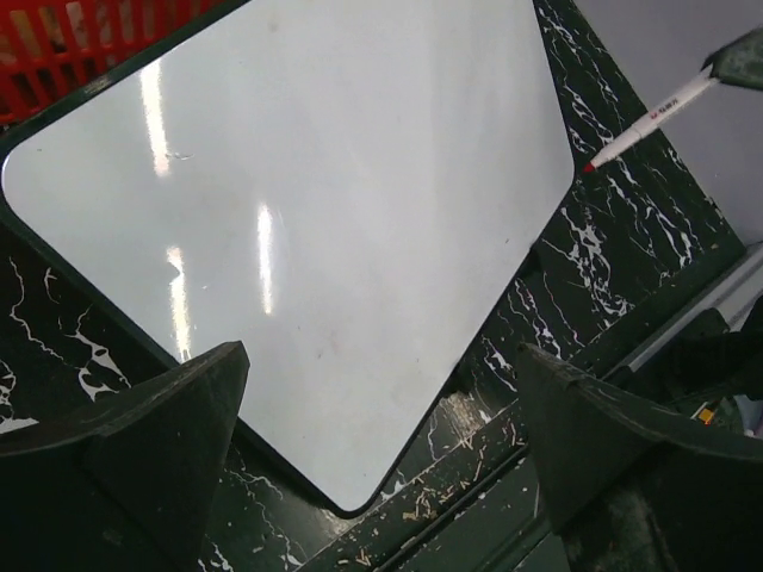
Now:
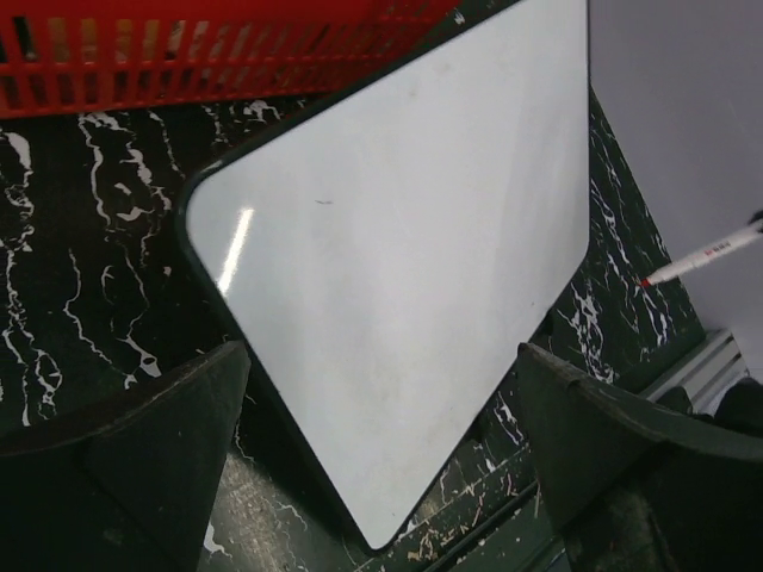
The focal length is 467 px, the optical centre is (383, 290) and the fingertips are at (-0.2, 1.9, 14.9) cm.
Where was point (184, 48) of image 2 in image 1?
[69, 38]
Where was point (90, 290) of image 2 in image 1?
[33, 293]
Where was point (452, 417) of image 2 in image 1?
[420, 370]
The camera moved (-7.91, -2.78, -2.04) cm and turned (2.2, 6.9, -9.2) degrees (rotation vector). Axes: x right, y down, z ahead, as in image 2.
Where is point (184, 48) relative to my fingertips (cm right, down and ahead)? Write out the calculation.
Match in image 1: (69, 38)
Lens distortion: small
Without the rotation = (69, 38) rotated by (-2.2, -6.9, 9.2) degrees = (37, -14)
Disparity in x = 37 - 184 = -147 px
Pixels from centre = 37 - 383 = -346 px
Depth = (focal length · move right - pixels from centre · move ahead) / disparity = (467 · (-7.91) - (-346) · (-2.04)) / (-147) = (-3693.97 - 705.84) / (-147) = -4399.81 / (-147) = 29.9 cm
Right of the camera ≈ -12.9 cm
Down from the camera ≈ -15.8 cm
From the fingertips = (right, down, depth) - fingertips = (-12.9, -15.8, 29.9) - (-0.2, 1.9, 14.9) = (-12.7, -17.7, 15.0) cm
Is that point where the fingertips would close? no
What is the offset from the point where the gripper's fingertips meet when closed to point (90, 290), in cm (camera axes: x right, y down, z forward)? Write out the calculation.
Match in image 1: (33, 293)
Lens distortion: small
Without the rotation = (33, 293) rotated by (-2.2, -6.9, 9.2) degrees = (-60, 245)
Disparity in x = -60 - 90 = -150 px
Pixels from centre = -60 - 383 = -443 px
Depth = (focal length · move right - pixels from centre · move ahead) / disparity = (467 · (-7.91) - (-443) · (-2.04)) / (-150) = (-3693.97 - 903.72) / (-150) = -4597.69 / (-150) = 30.7 cm
Right of the camera ≈ -19.6 cm
Down from the camera ≈ 0.0 cm
From the fingertips = (right, down, depth) - fingertips = (-19.6, 0.0, 30.7) - (-0.2, 1.9, 14.9) = (-19.4, -1.9, 15.8) cm
Is that point where the fingertips would close? no
